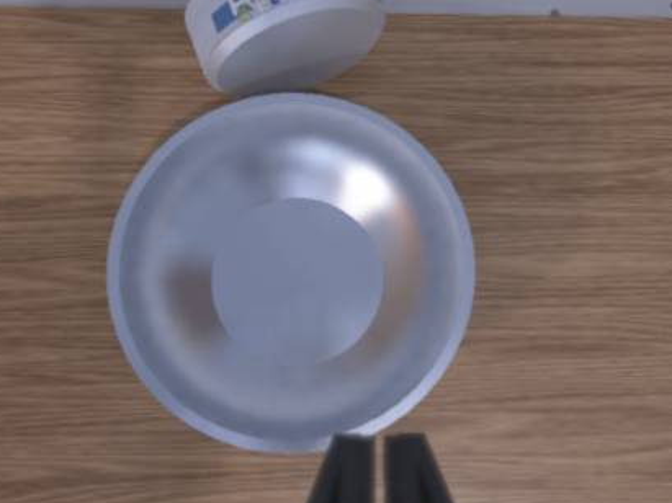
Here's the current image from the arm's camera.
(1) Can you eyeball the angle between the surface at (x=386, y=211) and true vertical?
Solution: 53 degrees
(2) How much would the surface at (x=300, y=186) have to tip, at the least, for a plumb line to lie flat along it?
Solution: 58 degrees
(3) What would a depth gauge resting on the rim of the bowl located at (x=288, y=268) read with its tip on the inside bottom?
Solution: 1.7 inches
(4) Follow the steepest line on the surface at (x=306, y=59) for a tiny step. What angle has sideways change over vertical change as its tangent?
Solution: 0 degrees
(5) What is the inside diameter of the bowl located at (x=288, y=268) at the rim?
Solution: 5.7 inches
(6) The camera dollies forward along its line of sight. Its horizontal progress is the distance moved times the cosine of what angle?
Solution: 79 degrees
